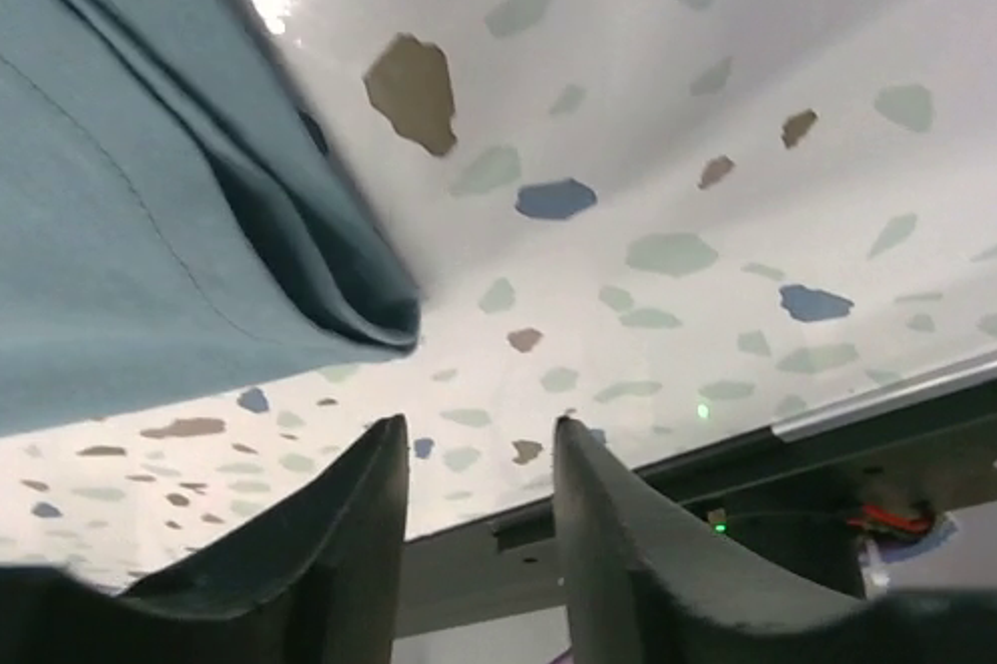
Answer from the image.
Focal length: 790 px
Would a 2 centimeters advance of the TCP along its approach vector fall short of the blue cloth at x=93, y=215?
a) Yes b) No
a
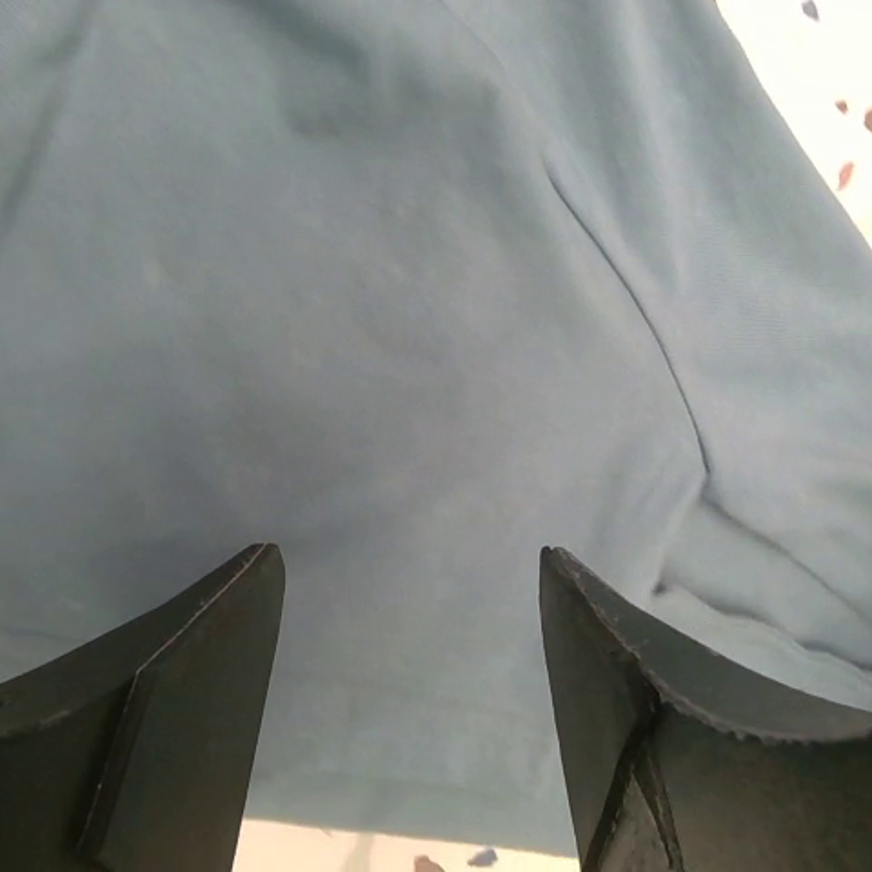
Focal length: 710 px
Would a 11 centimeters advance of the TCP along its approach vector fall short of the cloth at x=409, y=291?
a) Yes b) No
b
